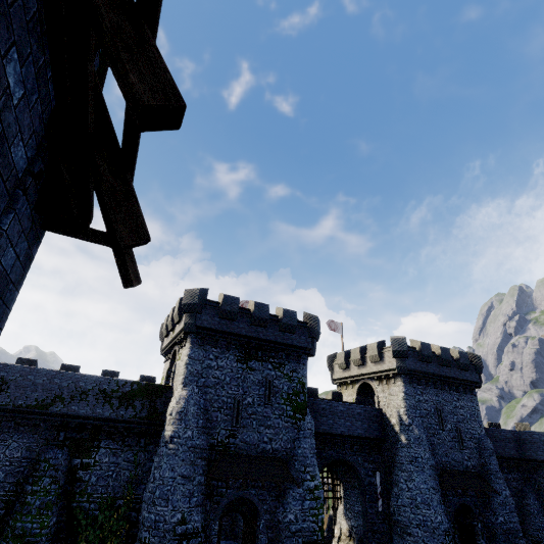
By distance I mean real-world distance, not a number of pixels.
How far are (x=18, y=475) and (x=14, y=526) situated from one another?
2.71 m

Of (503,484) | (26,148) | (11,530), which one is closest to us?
(26,148)

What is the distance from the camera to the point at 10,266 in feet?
8.57

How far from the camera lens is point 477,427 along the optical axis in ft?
107

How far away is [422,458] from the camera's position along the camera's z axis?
27.6 m

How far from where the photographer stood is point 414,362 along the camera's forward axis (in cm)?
3138

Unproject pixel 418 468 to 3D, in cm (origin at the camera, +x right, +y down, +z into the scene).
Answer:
(1170, 1588, 2713)

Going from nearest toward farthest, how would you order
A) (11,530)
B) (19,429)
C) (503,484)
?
(11,530)
(19,429)
(503,484)

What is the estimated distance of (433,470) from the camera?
27573 mm

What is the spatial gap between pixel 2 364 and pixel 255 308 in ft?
55.5

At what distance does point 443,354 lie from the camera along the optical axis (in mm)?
32799

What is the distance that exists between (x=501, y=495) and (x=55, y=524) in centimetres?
3434

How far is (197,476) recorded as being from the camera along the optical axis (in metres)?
19.4

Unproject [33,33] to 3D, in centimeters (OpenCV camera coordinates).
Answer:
(-159, -159, 207)

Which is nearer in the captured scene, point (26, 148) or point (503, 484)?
point (26, 148)

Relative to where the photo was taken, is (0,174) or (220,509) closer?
(0,174)

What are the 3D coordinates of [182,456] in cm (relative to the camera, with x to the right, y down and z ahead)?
(-545, 1109, 1928)

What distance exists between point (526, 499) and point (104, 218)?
149 feet

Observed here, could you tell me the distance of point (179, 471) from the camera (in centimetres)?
1885

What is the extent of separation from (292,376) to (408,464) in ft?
40.9

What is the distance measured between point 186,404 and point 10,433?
10.5 metres

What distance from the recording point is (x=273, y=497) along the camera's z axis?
21.5 m

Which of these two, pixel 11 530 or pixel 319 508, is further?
pixel 319 508
